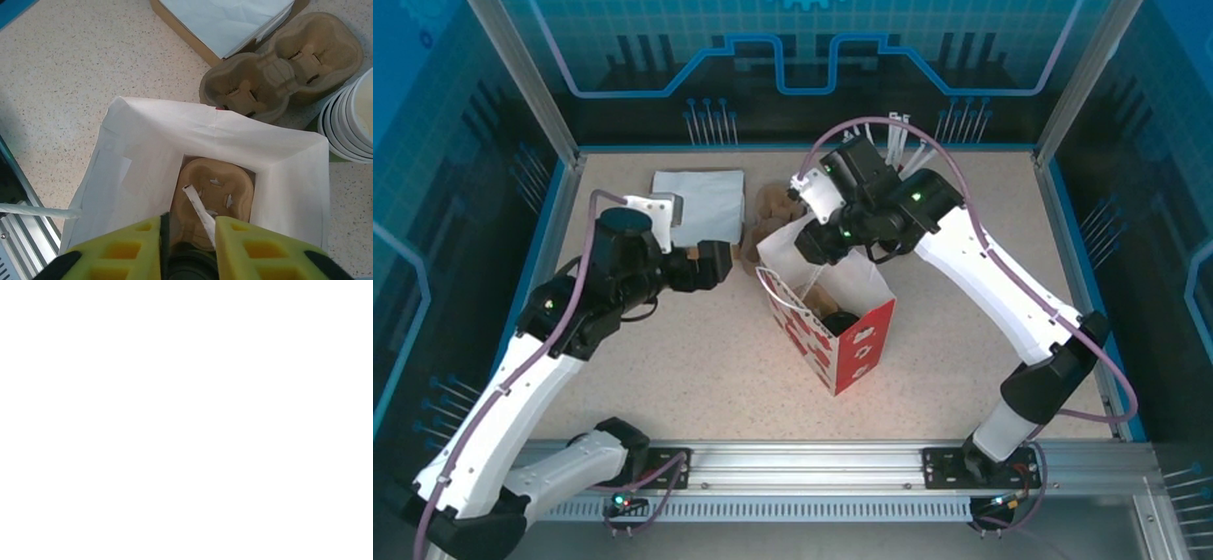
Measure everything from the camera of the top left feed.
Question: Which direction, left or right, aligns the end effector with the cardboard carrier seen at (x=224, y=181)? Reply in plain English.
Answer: Easy: right.

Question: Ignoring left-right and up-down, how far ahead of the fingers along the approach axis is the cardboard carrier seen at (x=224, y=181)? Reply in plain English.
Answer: That'd be 21.9 cm.

